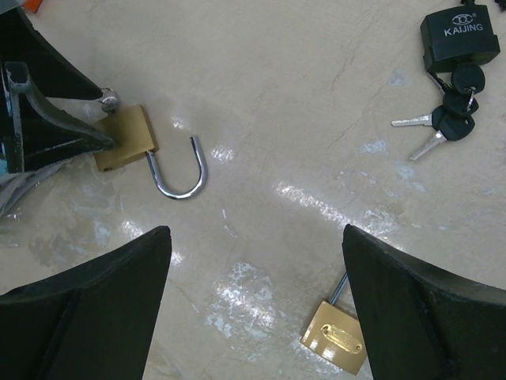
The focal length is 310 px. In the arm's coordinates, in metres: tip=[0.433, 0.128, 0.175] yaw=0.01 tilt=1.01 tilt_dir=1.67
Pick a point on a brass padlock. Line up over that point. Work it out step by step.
Brass padlock: at (333, 336)
Where the gripper would land: (279, 232)
Gap right in the image ≈ 0.049 m
Gap up in the image ≈ -0.091 m
Image right, in the arm's axes = (cos(yaw), sin(yaw)) = (cos(0.01), sin(0.01)) = (1.000, 0.010)
Image up, in the arm's axes = (-sin(yaw), cos(yaw)) = (-0.010, 1.000)
Move = gap right * image right + gap up * image up = 0.049 * (1.000, 0.010) + (-0.091) * (-0.010, 1.000) = (0.050, -0.091) m
Goal = tip + move = (0.433, 0.128) + (0.050, -0.091) = (0.483, 0.037) m
Distance to move = sqrt(0.050^2 + (-0.091)^2) = 0.104 m
Lined up before the move (within 0.02 m)? 0.104 >= 0.02, so no
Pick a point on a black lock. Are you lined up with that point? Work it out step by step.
Black lock: at (457, 35)
Where the gripper would land: (279, 232)
Gap right in the image ≈ 0.159 m
Gap up in the image ≈ 0.171 m
Image right, in the arm's axes = (cos(yaw), sin(yaw)) = (cos(0.01), sin(0.01)) = (1.000, 0.010)
Image up, in the arm's axes = (-sin(yaw), cos(yaw)) = (-0.010, 1.000)
Move = gap right * image right + gap up * image up = 0.159 * (1.000, 0.010) + 0.171 * (-0.010, 1.000) = (0.157, 0.173) m
Goal = tip + move = (0.433, 0.128) + (0.157, 0.173) = (0.590, 0.301) m
Distance to move = sqrt(0.157^2 + 0.173^2) = 0.234 m
Lined up (within 0.02 m)? 0.234 >= 0.02, so no
